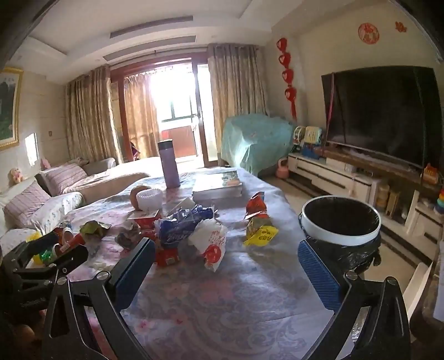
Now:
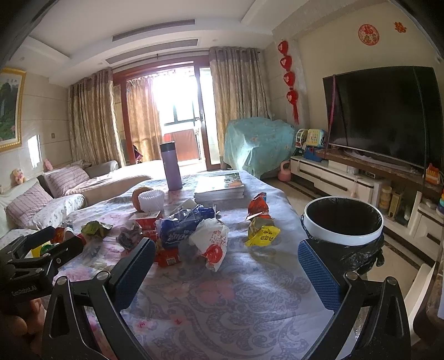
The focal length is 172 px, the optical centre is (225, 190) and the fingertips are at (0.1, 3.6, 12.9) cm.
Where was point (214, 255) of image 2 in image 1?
[213, 255]
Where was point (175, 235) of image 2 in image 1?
[174, 236]
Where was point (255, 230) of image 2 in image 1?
[253, 230]
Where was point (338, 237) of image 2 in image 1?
[335, 237]
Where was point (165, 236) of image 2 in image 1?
[164, 236]
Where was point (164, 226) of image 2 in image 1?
[163, 227]
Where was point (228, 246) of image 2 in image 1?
[227, 245]
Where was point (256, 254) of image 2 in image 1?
[254, 254]
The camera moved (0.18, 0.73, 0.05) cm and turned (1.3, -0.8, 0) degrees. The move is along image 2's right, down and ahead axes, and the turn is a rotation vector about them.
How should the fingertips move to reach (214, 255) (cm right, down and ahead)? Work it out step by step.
In image 1: (213, 255)
Lens distortion: small
Without the rotation = (213, 255) rotated by (-1.3, 0.8, 0) degrees = (215, 259)
Disparity in y = 259 - 255 = 4 px, too small to triangulate
Depth ≈ 23.9 cm
Right of the camera ≈ -1.6 cm
Down from the camera ≈ 9.5 cm
From the fingertips = (right, down, depth) - fingertips = (-1.6, 9.5, 23.9) - (0.1, 3.6, 12.9) = (-1.7, 5.9, 11.0) cm
Between the fingers? no
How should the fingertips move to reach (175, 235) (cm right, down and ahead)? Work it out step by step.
In image 1: (174, 236)
Lens distortion: small
Without the rotation = (174, 236) rotated by (-1.3, 0.8, 0) degrees = (176, 240)
Disparity in y = 240 - 235 = 5 px, too small to triangulate
Depth ≈ 26.0 cm
Right of the camera ≈ -8.1 cm
Down from the camera ≈ 7.3 cm
From the fingertips = (right, down, depth) - fingertips = (-8.1, 7.3, 26.0) - (0.1, 3.6, 12.9) = (-8.2, 3.7, 13.1) cm
Between the fingers? no
